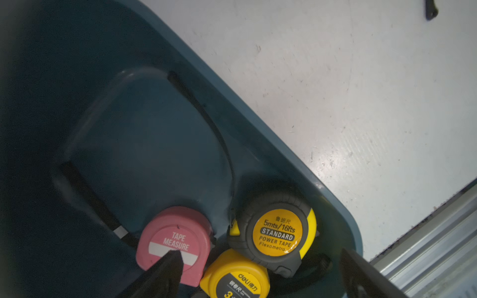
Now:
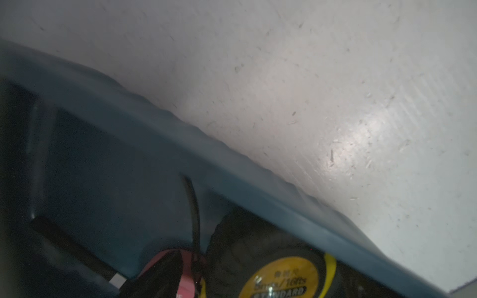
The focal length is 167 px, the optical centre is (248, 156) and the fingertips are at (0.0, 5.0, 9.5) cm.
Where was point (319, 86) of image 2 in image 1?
[308, 114]
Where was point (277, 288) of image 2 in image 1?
[276, 229]
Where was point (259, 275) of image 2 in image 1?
[268, 215]
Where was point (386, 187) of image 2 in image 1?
[340, 179]
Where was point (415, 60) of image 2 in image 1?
[355, 111]
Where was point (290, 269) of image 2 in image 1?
[285, 218]
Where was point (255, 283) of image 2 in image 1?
[264, 220]
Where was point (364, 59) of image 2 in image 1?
[331, 105]
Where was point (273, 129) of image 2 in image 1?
[280, 133]
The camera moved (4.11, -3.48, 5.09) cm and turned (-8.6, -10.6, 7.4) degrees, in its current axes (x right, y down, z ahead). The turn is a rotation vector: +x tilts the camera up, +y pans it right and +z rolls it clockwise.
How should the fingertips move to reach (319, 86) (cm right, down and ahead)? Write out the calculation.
Match in image 1: (308, 114)
Lens distortion: small
Without the rotation = (308, 114) rotated by (8.6, 10.6, -7.4) degrees = (342, 70)
Parallax in x = 342 - 319 = 23 px
Pixels from centre = 342 - 248 = 94 px
Depth = (focal length * move right - pixels from centre * move ahead) / parallax = (167 * 4.11 - 94 * 5.09) / 23 = (686.37 - 478.46) / 23 = 207.91 / 23 = 9.0 cm
Right of the camera: about 3.8 cm
Down from the camera: about -3.6 cm
Offset = (right, down, depth) - fingertips = (3.8, -3.6, 9.0) - (0.0, 5.0, 9.5) = (3.8, -8.6, -0.5) cm
Is that point where the fingertips would close? no
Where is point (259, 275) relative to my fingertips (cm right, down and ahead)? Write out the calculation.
Match in image 1: (268, 215)
Lens distortion: small
Without the rotation = (268, 215) rotated by (8.6, 10.6, -7.4) degrees = (305, 185)
Parallax in y = 185 - 275 = -90 px
Pixels from centre = 185 - 156 = 29 px
Depth = (focal length * move down - pixels from centre * move ahead) / parallax = (167 * (-3.48) - 29 * 5.09) / (-90) = (-581.16 - 147.61) / (-90) = -728.77 / (-90) = 8.1 cm
Right of the camera: about 0.5 cm
Down from the camera: about 5.4 cm
Offset = (right, down, depth) - fingertips = (0.5, 5.4, 8.1) - (0.0, 5.0, 9.5) = (0.5, 0.4, -1.4) cm
Is that point where the fingertips would close? yes
